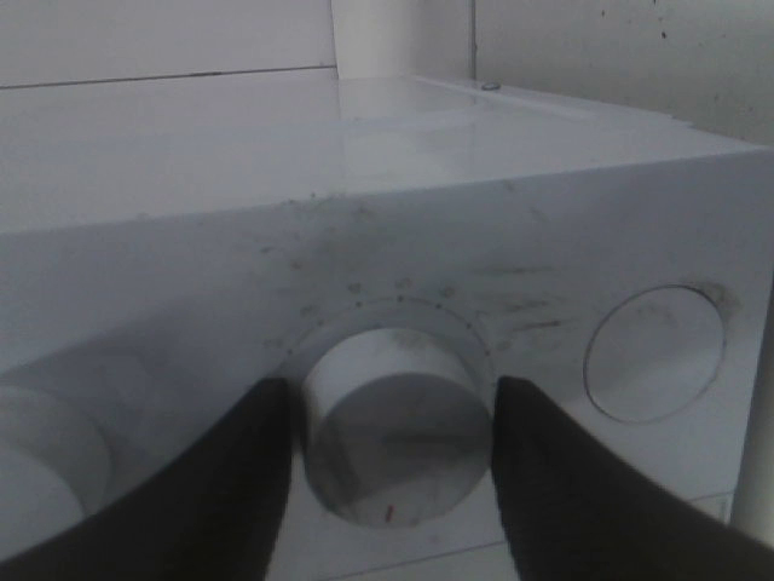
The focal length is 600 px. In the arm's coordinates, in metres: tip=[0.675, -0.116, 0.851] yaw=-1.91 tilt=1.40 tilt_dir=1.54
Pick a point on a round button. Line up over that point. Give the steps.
Round button: pixel (654, 354)
Going straight down, the gripper lands at: (387, 423)
Gap right in the picture ≈ -0.012 m (measured parallel to the ground, though from here the point appears right of the landing spot)
Gap up in the picture ≈ -0.003 m
Picture right, in the arm's axes = (cos(yaw), sin(yaw)) = (cos(-1.91), sin(-1.91)) = (-0.333, -0.943)
Picture up, in the arm's axes = (-sin(yaw), cos(yaw)) = (0.943, -0.333)
Move = gap right × picture right + gap up × picture up = -0.012 × (-0.333, -0.943) + (-0.003) × (0.943, -0.333) = (0.001, 0.012) m
New position = tip + move = (0.675, -0.116) + (0.001, 0.012) = (0.676, -0.104) m
Distance to move = √(0.001² + 0.012²) = 0.012 m
Lined up already (within 0.02 m)? 0.012 < 0.02, so yes
